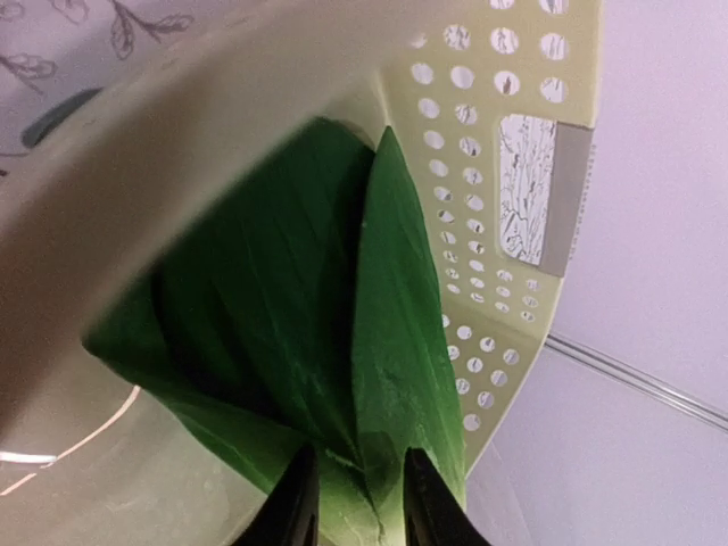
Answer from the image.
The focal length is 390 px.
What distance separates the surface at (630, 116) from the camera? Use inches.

13.6 in

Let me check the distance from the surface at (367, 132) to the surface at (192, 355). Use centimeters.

10.0 cm

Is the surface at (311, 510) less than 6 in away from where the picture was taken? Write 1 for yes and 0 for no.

1

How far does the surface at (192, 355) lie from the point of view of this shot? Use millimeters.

90 mm

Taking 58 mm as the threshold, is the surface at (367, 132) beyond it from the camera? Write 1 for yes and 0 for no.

1

